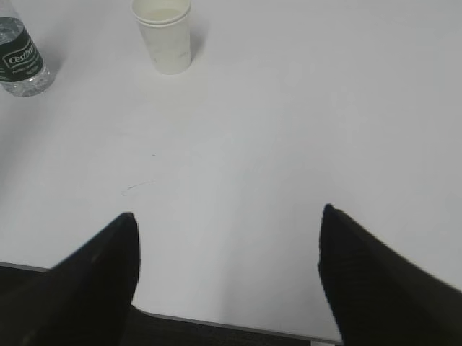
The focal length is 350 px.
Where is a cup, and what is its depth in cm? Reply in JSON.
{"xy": [162, 19], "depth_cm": 44.2}
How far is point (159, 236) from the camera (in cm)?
35.2
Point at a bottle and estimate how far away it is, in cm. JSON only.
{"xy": [26, 76], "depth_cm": 42.9}
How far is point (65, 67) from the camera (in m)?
0.497
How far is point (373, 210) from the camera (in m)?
0.366
